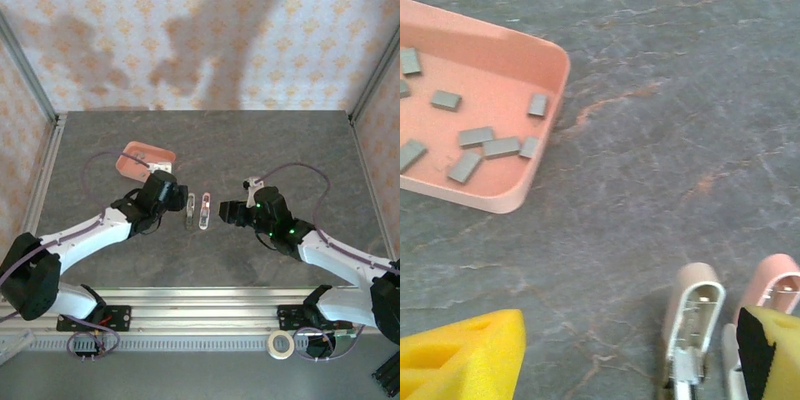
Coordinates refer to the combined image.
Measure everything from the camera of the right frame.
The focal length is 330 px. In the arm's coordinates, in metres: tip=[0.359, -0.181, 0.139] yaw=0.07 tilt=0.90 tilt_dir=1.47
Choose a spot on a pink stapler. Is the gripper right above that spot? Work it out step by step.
Pink stapler: pixel (779, 285)
Spot straight below the gripper: (592, 341)
Gap right in the image ≈ 0.098 m
Gap up in the image ≈ 0.026 m
Image right, in the arm's axes = (cos(yaw), sin(yaw)) = (cos(0.07), sin(0.07)) = (0.998, 0.070)
Image up, in the arm's axes = (-sin(yaw), cos(yaw)) = (-0.070, 0.998)
Move = gap right · image right + gap up · image up = 0.098 · (0.998, 0.070) + 0.026 · (-0.070, 0.998) = (0.096, 0.033) m
New position = tip + move = (0.359, -0.181) + (0.096, 0.033) = (0.455, -0.148) m
Distance to move = √(0.096² + 0.033²) = 0.102 m
Lined up (within 0.02 m)? 0.102 ≥ 0.02, so no
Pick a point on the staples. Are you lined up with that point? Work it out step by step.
Staples: pixel (475, 137)
Spot straight below the gripper: (592, 341)
Gap right in the image ≈ -0.093 m
Gap up in the image ≈ 0.138 m
Image right, in the arm's axes = (cos(yaw), sin(yaw)) = (cos(0.07), sin(0.07)) = (0.998, 0.070)
Image up, in the arm's axes = (-sin(yaw), cos(yaw)) = (-0.070, 0.998)
Move = gap right · image right + gap up · image up = -0.093 · (0.998, 0.070) + 0.138 · (-0.070, 0.998) = (-0.102, 0.131) m
New position = tip + move = (0.359, -0.181) + (-0.102, 0.131) = (0.257, -0.050) m
Distance to move = √((-0.102)² + 0.131²) = 0.166 m
Lined up (within 0.02 m)? 0.166 ≥ 0.02, so no
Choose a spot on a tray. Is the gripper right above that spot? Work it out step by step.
Tray: pixel (504, 201)
Spot straight below the gripper: (592, 341)
Gap right in the image ≈ -0.060 m
Gap up in the image ≈ 0.078 m
Image right, in the arm's axes = (cos(yaw), sin(yaw)) = (cos(0.07), sin(0.07)) = (0.998, 0.070)
Image up, in the arm's axes = (-sin(yaw), cos(yaw)) = (-0.070, 0.998)
Move = gap right · image right + gap up · image up = -0.060 · (0.998, 0.070) + 0.078 · (-0.070, 0.998) = (-0.065, 0.074) m
New position = tip + move = (0.359, -0.181) + (-0.065, 0.074) = (0.294, -0.107) m
Distance to move = √((-0.065)² + 0.074²) = 0.098 m
Lined up (within 0.02 m)? 0.098 ≥ 0.02, so no
